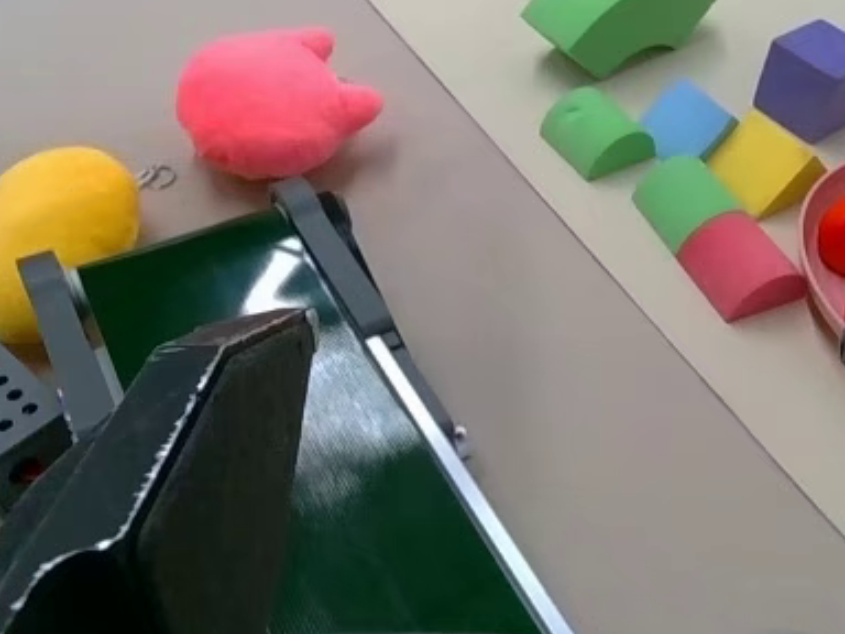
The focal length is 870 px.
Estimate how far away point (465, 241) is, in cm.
46.1
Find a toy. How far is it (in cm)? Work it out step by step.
Location: (269, 111)
Opposite edges: (222, 40), (322, 163)
Size in pixels = √((322 − 222)² + (163 − 40)²) = 159 px
Real size ≈ 8.3 cm
Depth = focal length × real size ÷ size in pixels = 870 × 8.3 ÷ 159 = 45.4 cm
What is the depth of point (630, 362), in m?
0.41
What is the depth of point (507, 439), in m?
0.38
